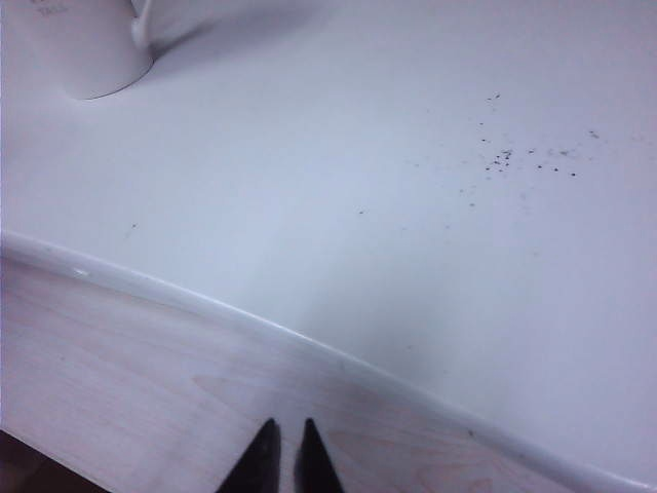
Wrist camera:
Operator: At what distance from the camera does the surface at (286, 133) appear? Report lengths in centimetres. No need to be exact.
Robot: 25
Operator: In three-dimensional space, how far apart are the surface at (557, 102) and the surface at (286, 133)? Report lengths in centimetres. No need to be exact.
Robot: 13
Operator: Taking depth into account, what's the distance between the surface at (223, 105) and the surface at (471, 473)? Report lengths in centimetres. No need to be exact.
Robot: 24
